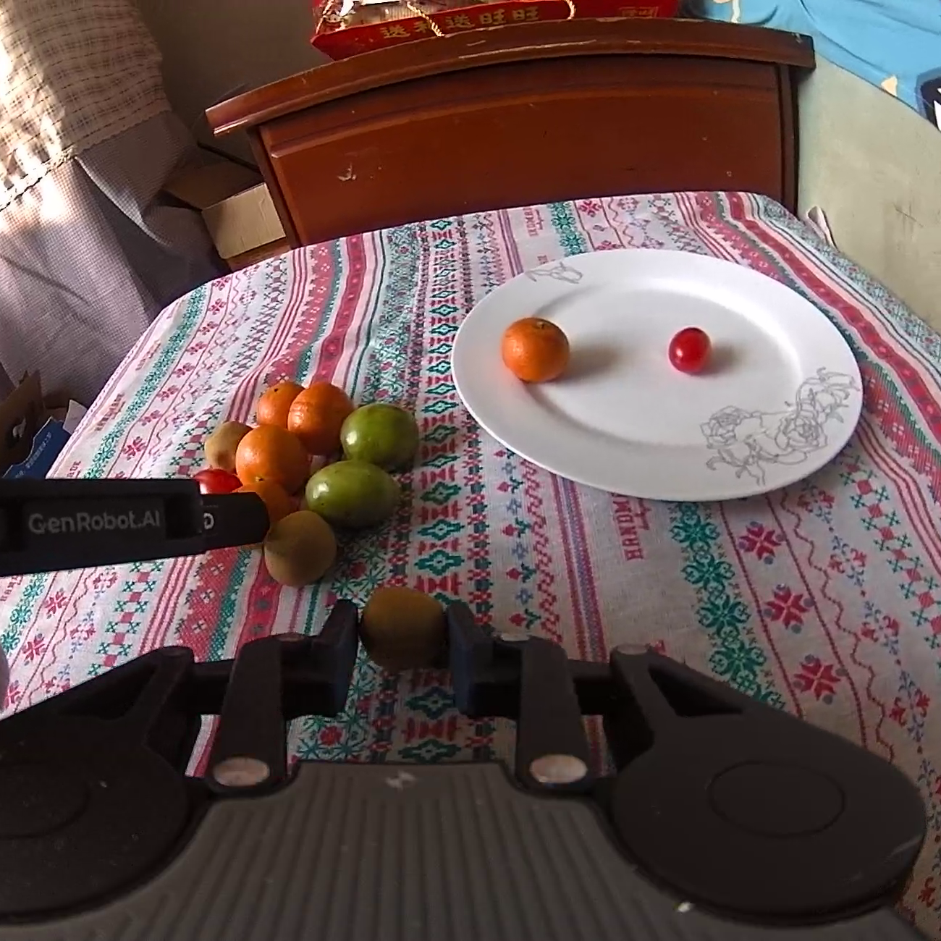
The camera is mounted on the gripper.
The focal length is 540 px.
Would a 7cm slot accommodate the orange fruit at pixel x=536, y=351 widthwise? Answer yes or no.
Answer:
Yes.
